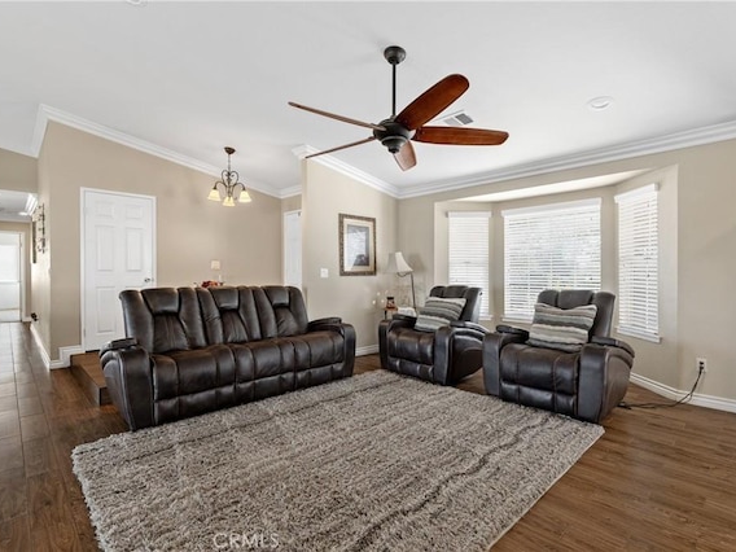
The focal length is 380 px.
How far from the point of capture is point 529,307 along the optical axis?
5.30 metres

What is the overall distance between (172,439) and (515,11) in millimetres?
3478

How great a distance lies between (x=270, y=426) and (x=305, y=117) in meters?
3.01

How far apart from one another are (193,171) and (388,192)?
3.12m

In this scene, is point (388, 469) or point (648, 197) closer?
point (388, 469)

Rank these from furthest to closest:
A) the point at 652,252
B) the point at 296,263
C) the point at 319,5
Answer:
the point at 296,263 > the point at 652,252 > the point at 319,5

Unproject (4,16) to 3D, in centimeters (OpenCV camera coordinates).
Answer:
(-274, -195, 272)

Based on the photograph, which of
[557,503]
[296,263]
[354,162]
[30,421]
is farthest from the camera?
[296,263]

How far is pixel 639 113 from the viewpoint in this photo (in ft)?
10.9

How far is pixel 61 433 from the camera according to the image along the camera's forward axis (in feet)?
8.73

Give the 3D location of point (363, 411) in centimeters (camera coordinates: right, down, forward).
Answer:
(-4, 112, 311)

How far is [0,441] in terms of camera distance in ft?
8.23

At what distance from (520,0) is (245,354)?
3.14 meters

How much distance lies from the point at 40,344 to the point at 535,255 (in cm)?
745

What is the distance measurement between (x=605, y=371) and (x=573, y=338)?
49 centimetres

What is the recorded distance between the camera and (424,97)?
2143 millimetres

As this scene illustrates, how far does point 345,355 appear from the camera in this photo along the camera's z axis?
400 cm

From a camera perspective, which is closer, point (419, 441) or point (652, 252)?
point (419, 441)

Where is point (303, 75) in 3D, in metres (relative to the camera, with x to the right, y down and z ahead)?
(-0.54, -1.67, 3.12)

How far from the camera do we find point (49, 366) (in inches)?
175

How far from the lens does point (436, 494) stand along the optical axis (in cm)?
196

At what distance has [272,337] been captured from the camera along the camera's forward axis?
384cm

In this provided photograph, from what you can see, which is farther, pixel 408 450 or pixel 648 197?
pixel 648 197
